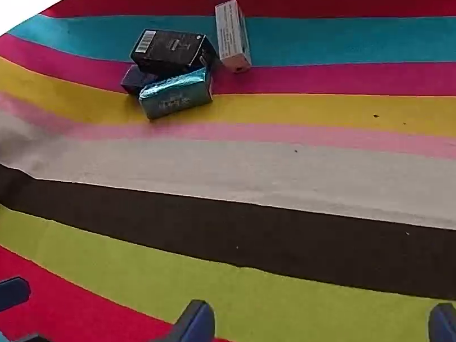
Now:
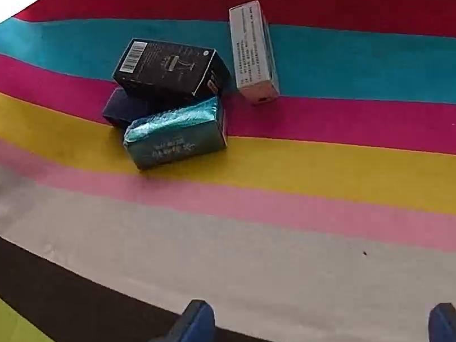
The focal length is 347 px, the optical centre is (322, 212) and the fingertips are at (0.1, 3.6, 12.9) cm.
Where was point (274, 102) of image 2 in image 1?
[247, 71]
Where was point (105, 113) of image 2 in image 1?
[123, 82]
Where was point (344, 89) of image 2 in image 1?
[300, 58]
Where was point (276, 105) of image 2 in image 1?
[249, 73]
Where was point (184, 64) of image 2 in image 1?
[183, 45]
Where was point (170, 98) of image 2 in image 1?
[172, 69]
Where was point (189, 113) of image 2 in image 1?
[186, 78]
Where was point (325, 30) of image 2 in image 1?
[285, 19]
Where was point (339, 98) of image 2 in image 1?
[294, 65]
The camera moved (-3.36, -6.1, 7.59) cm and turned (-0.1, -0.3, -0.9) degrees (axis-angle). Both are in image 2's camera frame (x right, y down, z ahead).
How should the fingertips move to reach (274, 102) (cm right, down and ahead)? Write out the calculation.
Match in image 1: (247, 71)
Lens distortion: too large to triangulate
Depth by eye ≈ 24.2 cm
Right of the camera ≈ -3.5 cm
Down from the camera ≈ -7.9 cm
Offset = (right, down, depth) − fingertips = (-3.5, -7.9, 24.2) − (0.1, 3.6, 12.9) = (-3.6, -11.5, 11.3) cm
If I closed now, would that point be between the fingertips? no
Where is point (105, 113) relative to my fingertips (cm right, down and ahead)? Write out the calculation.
Match in image 1: (123, 82)
Lens distortion: too large to triangulate
Depth by eye ≈ 23.2 cm
Right of the camera ≈ -17.5 cm
Down from the camera ≈ -8.0 cm
Offset = (right, down, depth) − fingertips = (-17.5, -8.0, 23.2) − (0.1, 3.6, 12.9) = (-17.6, -11.6, 10.3) cm
If I closed now, would that point be between the fingertips? no
